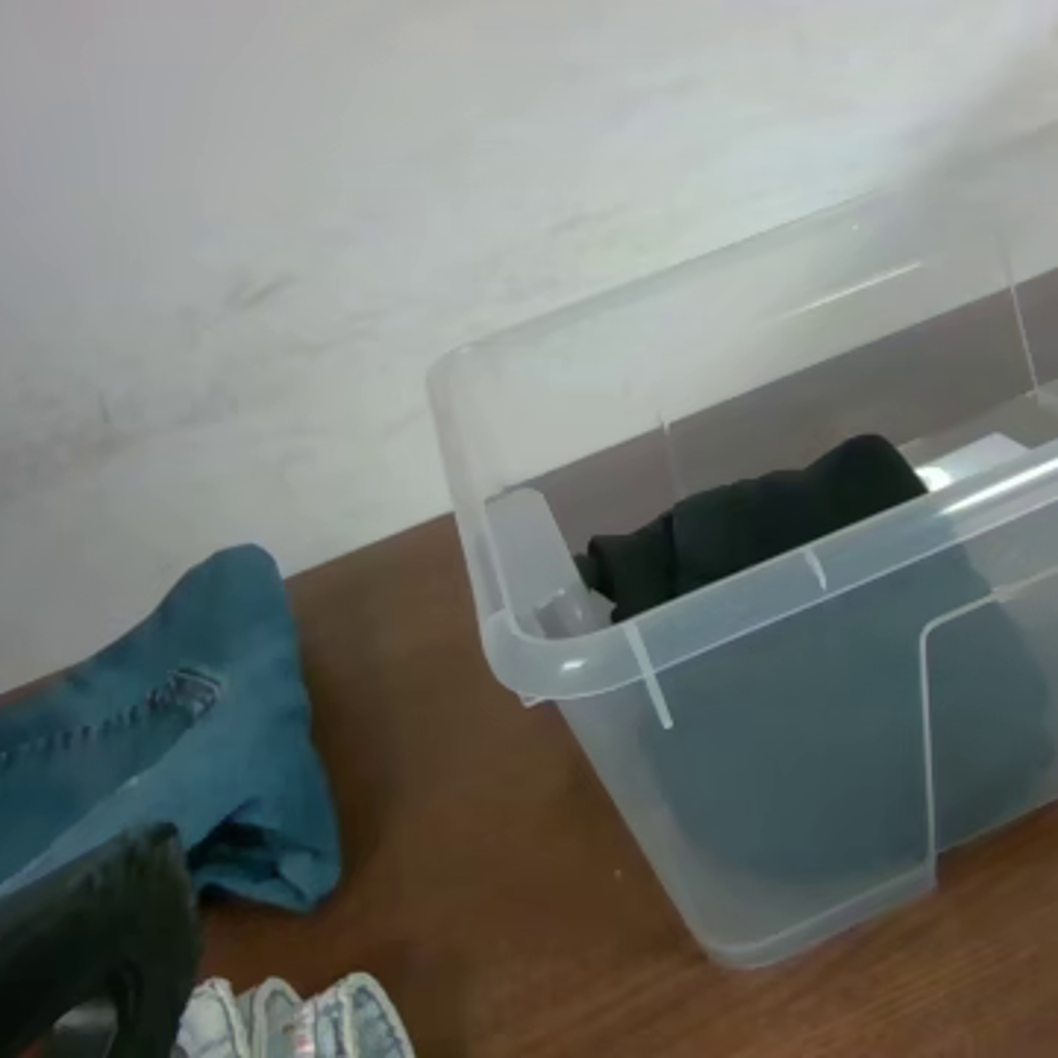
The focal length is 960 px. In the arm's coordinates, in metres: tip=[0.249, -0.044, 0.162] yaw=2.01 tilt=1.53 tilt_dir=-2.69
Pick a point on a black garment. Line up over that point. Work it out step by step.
Black garment: pixel (789, 750)
Going straight down, the gripper lands: below the image
Gap right in the image ≈ 0.006 m
Gap up in the image ≈ 0.112 m
Image right, in the arm's axes = (cos(yaw), sin(yaw)) = (cos(2.01), sin(2.01)) = (-0.425, 0.905)
Image up, in the arm's axes = (-sin(yaw), cos(yaw)) = (-0.905, -0.425)
Move = gap right × image right + gap up × image up = 0.006 × (-0.425, 0.905) + 0.112 × (-0.905, -0.425) = (-0.104, -0.042) m
New position = tip + move = (0.249, -0.044) + (-0.104, -0.042) = (0.145, -0.086) m
Distance to move = √((-0.104)² + (-0.042)²) = 0.112 m
Lined up to begin with (within 0.02 m)? 0.112 ≥ 0.02, so no
